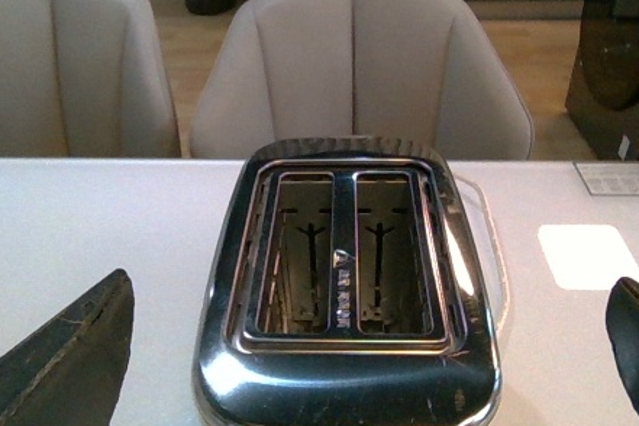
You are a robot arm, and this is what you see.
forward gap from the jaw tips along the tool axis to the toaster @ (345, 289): 15.8 centimetres
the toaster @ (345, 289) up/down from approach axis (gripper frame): down: 14.3 centimetres
